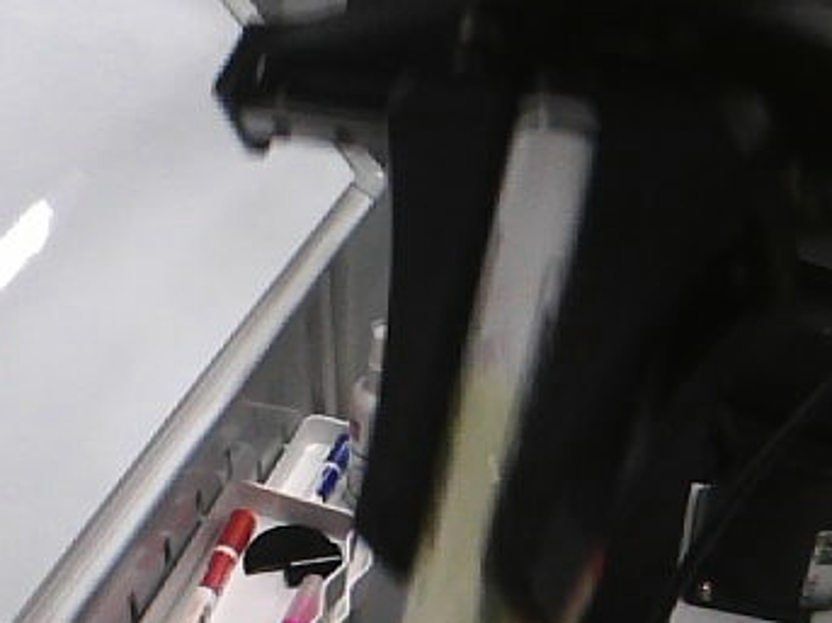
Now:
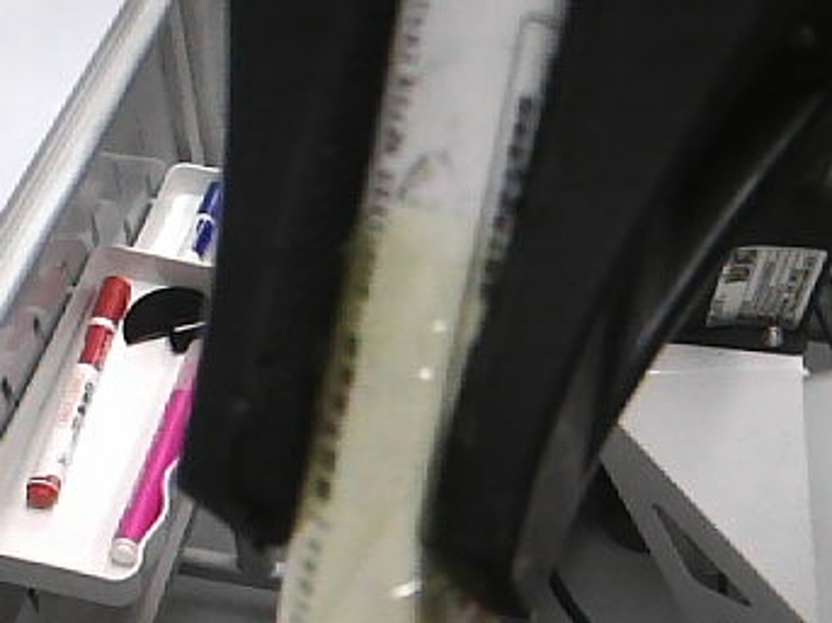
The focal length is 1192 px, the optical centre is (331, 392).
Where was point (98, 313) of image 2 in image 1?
[223, 542]
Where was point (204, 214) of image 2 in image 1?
[331, 462]
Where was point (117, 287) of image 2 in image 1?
[244, 520]
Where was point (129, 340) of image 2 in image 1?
[248, 570]
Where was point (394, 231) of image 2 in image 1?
moved
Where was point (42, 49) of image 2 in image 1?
[204, 305]
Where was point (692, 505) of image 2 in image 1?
out of view
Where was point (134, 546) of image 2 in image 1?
out of view
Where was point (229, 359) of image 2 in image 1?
moved
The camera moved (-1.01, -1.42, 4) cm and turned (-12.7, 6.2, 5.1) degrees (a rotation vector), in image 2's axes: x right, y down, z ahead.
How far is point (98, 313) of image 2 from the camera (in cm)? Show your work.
Match in image 1: (223, 542)
Lens distortion: small
Without the rotation = (223, 542) rotated by (12.7, -6.2, -5.1) degrees = (94, 292)
Parallax in y = 292 − 313 = -21 px
Pixels from centre = 292 − 392 = -100 px
Depth = (focal length × move down − pixels from centre × move ahead) / parallax = (1192 × (-1.42) − (-100) × 4) / (-21) = (-1692.64 − (-400)) / (-21) = -1292.64 / (-21) = 61.6 cm
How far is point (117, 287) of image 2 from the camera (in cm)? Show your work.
Match in image 1: (244, 520)
Lens distortion: small
Without the rotation = (244, 520) rotated by (12.7, -6.2, -5.1) degrees = (112, 268)
Parallax in y = 268 − 287 = -19 px
Pixels from centre = 268 − 392 = -124 px
Depth = (focal length × move down − pixels from centre × move ahead) / parallax = (1192 × (-1.42) − (-124) × 4) / (-19) = (-1692.64 − (-496)) / (-19) = -1196.64 / (-19) = 63.0 cm
